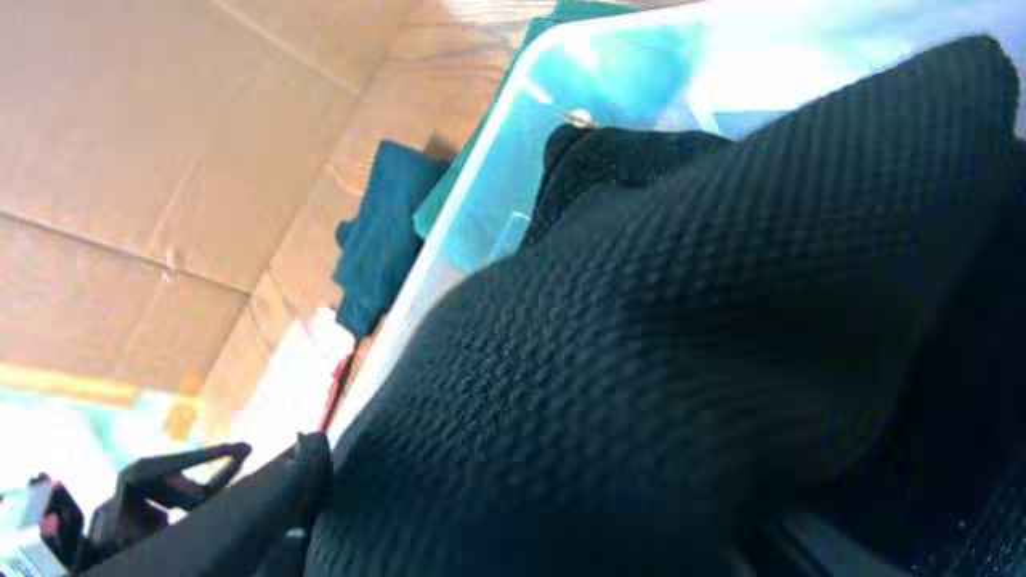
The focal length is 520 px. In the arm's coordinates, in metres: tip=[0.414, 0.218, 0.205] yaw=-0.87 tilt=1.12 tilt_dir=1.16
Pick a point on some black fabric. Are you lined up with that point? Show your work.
Black fabric: pixel (690, 321)
Spot straight below the gripper: (507, 477)
Error right in the picture ≈ 0.038 m
Error up in the picture ≈ 0.020 m
Picture right, in the arm's axes = (cos(yaw), sin(yaw)) = (cos(-0.87), sin(-0.87)) = (0.645, -0.764)
Picture up, in the arm's axes = (-sin(yaw), cos(yaw)) = (0.764, 0.645)
Move = error right · picture right + error up · picture up = 0.038 · (0.645, -0.764) + 0.020 · (0.764, 0.645) = (0.040, -0.016) m
Target = tip + move = (0.414, 0.218) + (0.040, -0.016) = (0.454, 0.202) m
Length of the move = √(0.040² + (-0.016)²) = 0.043 m
Lined up (within 0.02 m)? 0.043 ≥ 0.02, so no
